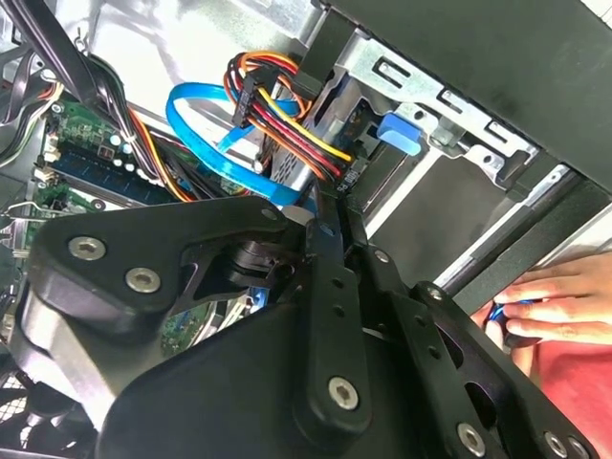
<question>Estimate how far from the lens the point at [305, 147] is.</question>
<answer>I'd estimate 150 millimetres.</answer>
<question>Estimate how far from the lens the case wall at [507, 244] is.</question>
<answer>I'd estimate 161 millimetres.</answer>
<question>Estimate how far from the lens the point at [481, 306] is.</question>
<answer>I'd estimate 181 millimetres.</answer>
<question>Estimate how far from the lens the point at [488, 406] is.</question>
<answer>I'd estimate 95 millimetres.</answer>
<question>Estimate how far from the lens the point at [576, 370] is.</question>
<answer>I'd estimate 608 millimetres.</answer>
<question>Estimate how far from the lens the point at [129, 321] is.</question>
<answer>I'd estimate 67 millimetres.</answer>
